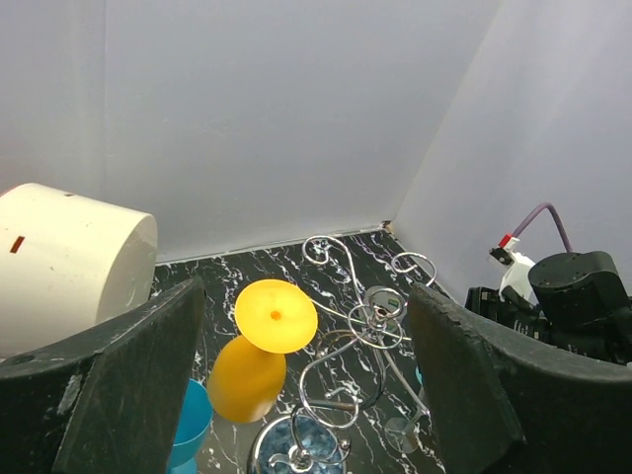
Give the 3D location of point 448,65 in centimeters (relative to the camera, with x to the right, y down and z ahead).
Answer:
(32.1, -39.9, 88.0)

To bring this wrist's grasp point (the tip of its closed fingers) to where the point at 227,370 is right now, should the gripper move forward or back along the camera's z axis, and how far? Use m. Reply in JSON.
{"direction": "forward", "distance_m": 0.246}

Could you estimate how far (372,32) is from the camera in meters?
0.744

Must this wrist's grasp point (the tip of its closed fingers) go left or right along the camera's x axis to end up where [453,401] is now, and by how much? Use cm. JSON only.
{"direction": "right", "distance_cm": 4.0}

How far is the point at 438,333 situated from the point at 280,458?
52.0cm

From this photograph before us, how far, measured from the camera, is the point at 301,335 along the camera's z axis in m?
0.335

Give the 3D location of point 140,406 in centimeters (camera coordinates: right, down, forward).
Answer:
(-4.2, 4.1, 9.5)

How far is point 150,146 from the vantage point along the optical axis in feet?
2.219

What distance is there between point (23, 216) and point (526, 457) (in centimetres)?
55.6

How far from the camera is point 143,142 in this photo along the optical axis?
0.666 metres

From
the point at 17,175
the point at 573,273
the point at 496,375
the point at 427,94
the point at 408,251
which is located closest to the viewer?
the point at 496,375

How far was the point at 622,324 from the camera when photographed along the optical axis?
346 mm

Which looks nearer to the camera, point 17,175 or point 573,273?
point 573,273

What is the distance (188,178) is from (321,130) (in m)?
0.300

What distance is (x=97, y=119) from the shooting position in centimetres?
60.7

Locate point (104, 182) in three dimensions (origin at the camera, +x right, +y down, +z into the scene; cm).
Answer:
(-35.9, -10.1, 67.5)

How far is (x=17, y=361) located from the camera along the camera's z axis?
7.1cm

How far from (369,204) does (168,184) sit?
1.844 feet

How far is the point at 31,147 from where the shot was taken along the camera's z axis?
1.916 feet

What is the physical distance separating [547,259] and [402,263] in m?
0.635

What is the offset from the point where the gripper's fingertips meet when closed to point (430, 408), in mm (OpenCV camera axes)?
(40, 34, -28)

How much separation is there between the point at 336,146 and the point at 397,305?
0.384 metres

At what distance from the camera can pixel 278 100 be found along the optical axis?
0.745 meters

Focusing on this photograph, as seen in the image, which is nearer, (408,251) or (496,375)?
(496,375)

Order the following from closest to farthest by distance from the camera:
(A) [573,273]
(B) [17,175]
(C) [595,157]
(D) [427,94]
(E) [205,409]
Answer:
(A) [573,273]
(E) [205,409]
(B) [17,175]
(C) [595,157]
(D) [427,94]

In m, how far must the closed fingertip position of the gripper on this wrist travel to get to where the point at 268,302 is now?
0.205

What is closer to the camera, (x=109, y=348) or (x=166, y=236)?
(x=109, y=348)
